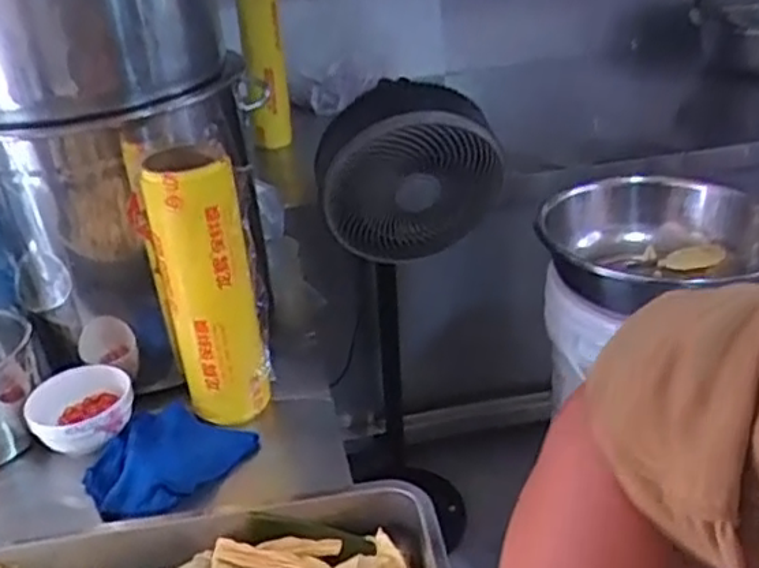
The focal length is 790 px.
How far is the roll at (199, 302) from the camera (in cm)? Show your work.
Endpoints: (179, 146), (236, 426)
Real size ~ 32.3 cm
Size in pixels = sqrt((236 - 179)**2 + (426 - 146)**2) = 286 px
Depth = focal length * real size / size in pixels = 790 * 32.3 / 286 = 89.2 cm
